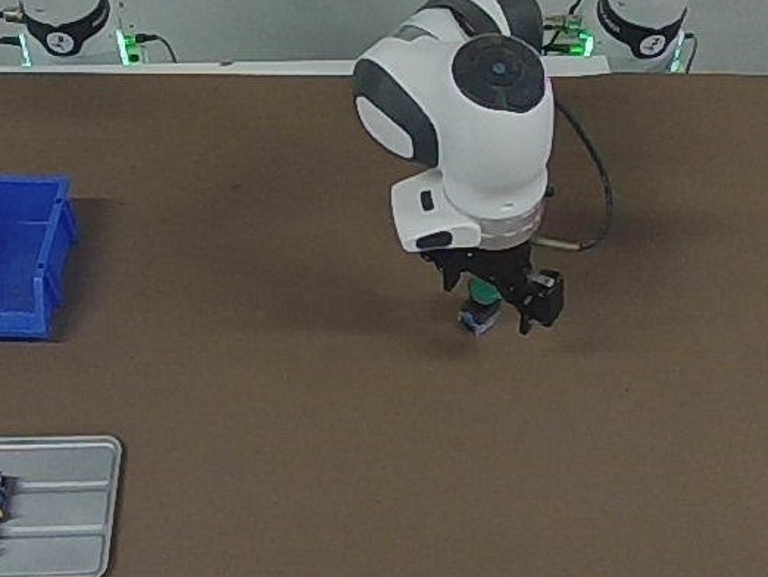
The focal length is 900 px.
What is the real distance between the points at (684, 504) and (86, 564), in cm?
58.4
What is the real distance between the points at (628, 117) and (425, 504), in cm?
60.5
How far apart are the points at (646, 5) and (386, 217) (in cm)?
50.1
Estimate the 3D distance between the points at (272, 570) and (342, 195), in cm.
46.0
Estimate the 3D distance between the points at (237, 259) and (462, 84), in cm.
47.0
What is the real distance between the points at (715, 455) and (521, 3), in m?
0.50
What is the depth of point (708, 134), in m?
1.18
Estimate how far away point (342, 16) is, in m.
1.96
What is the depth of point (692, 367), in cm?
98.5
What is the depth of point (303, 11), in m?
1.94
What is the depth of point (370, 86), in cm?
73.4
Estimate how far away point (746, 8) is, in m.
1.99
